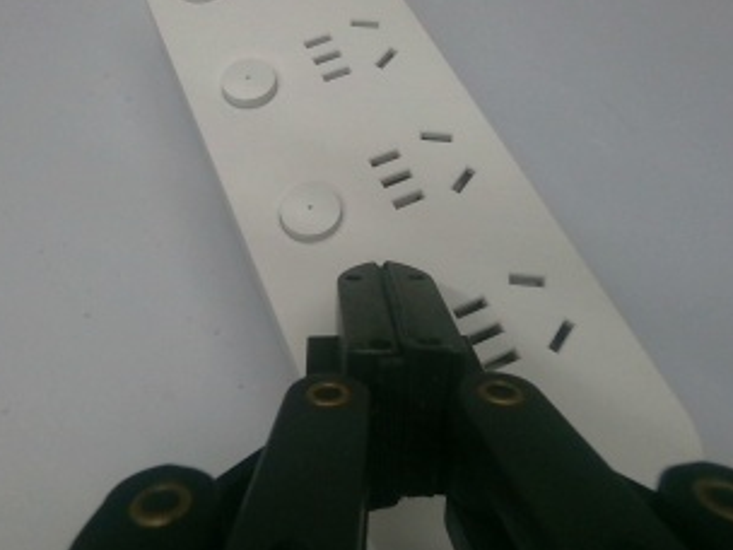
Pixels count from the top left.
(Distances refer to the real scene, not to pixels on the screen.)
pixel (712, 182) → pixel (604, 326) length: 87 millimeters
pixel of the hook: no hook in view
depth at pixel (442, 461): 78 millimeters
